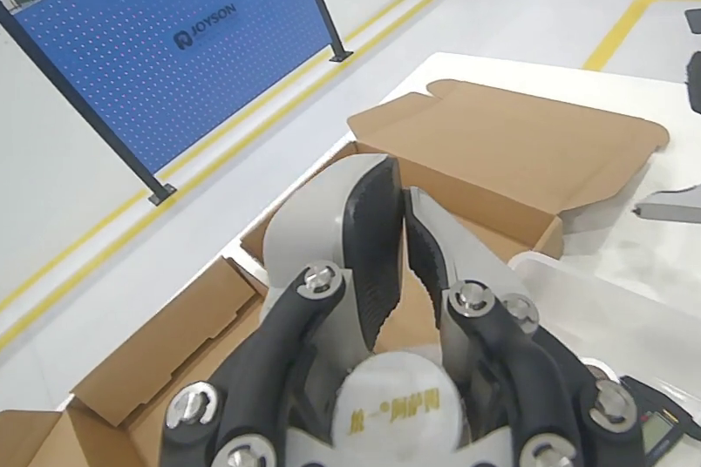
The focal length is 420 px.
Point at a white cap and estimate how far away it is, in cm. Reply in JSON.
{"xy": [397, 409], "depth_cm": 8.9}
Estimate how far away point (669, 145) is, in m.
0.529
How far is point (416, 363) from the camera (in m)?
0.096
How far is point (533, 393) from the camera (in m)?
0.071
